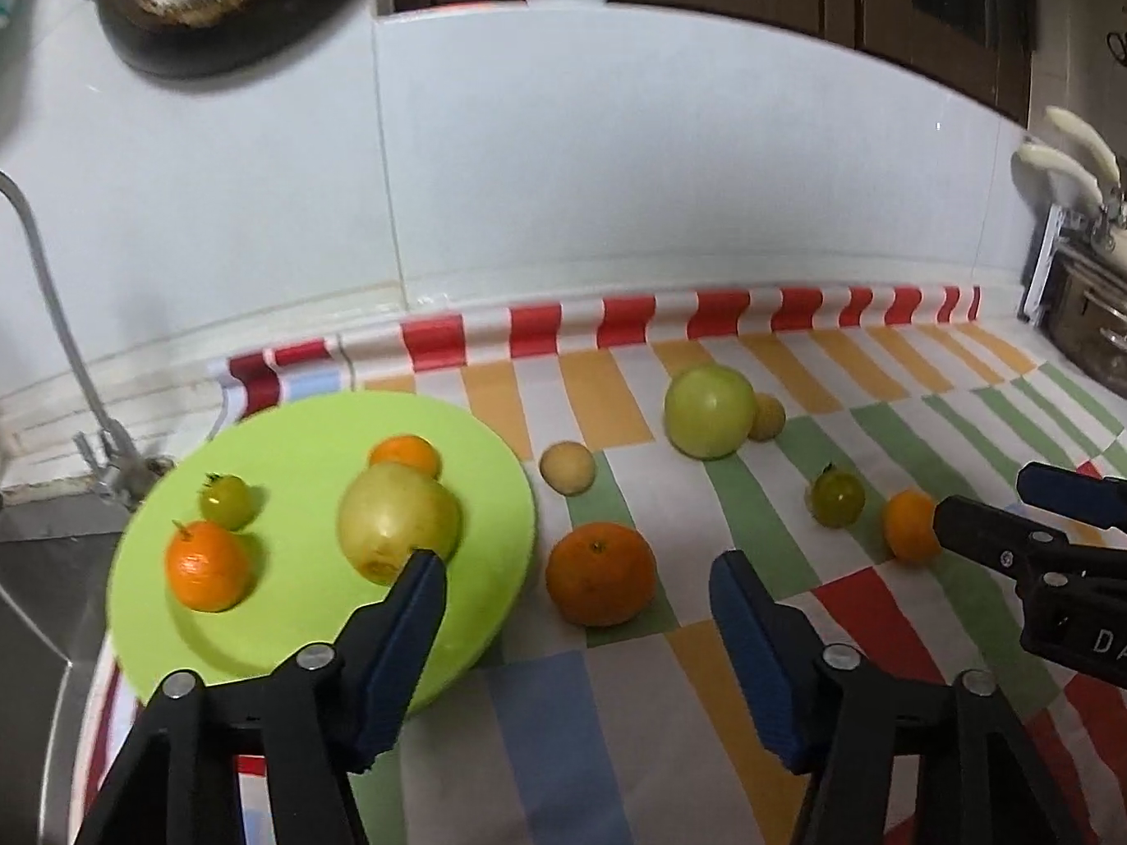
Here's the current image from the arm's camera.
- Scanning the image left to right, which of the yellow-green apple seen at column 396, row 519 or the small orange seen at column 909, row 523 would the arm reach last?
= the small orange
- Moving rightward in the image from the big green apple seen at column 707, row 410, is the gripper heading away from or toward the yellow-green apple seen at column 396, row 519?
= away from
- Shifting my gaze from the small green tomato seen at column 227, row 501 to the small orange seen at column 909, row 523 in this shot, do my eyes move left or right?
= right
